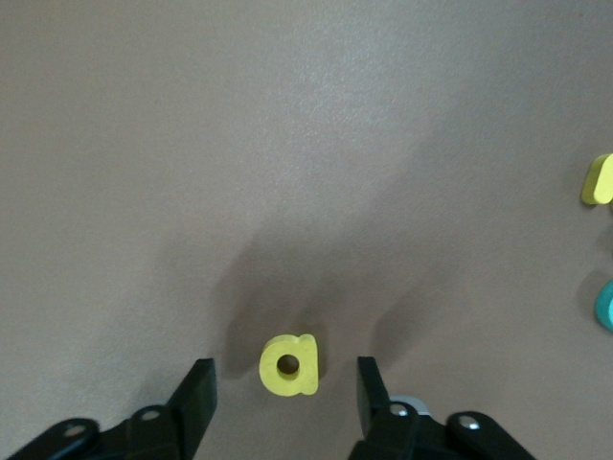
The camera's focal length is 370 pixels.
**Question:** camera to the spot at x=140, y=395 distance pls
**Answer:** 164 millimeters.

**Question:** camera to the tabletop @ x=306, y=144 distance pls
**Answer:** 162 millimeters.

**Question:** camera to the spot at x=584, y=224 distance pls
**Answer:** 167 millimeters.

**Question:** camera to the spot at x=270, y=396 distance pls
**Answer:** 166 millimeters.

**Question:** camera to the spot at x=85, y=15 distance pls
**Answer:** 157 millimeters.

